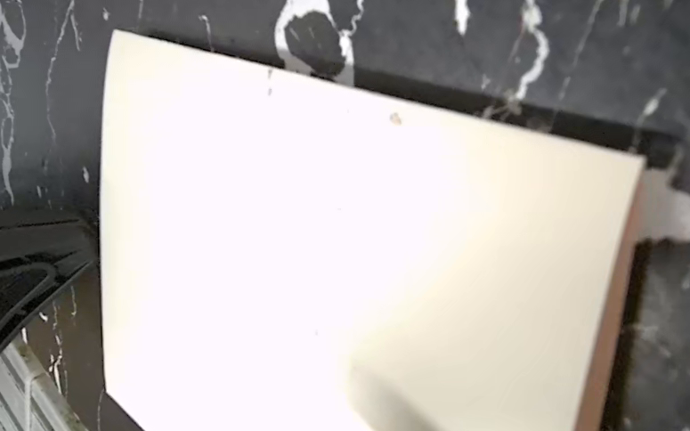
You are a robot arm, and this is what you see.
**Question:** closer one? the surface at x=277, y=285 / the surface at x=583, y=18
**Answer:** surface at x=583, y=18

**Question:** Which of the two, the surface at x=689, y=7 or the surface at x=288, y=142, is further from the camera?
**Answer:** surface at x=288, y=142

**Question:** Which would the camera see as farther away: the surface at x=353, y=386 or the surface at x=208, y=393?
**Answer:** surface at x=208, y=393

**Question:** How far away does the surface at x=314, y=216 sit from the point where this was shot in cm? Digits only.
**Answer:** 12.0

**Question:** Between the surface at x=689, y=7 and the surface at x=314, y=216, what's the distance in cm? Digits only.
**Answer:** 7.3

